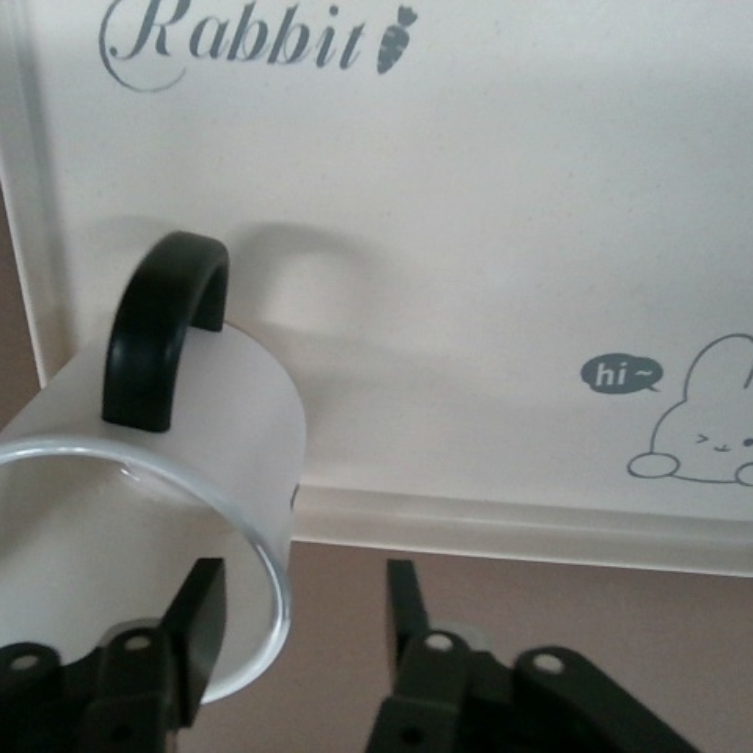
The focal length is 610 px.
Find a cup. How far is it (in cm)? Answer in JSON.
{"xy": [65, 532], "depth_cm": 19.4}
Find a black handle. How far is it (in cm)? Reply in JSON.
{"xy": [176, 289], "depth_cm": 13.7}
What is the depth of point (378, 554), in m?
0.261
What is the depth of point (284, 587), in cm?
14.8
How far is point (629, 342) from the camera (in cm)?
20.4
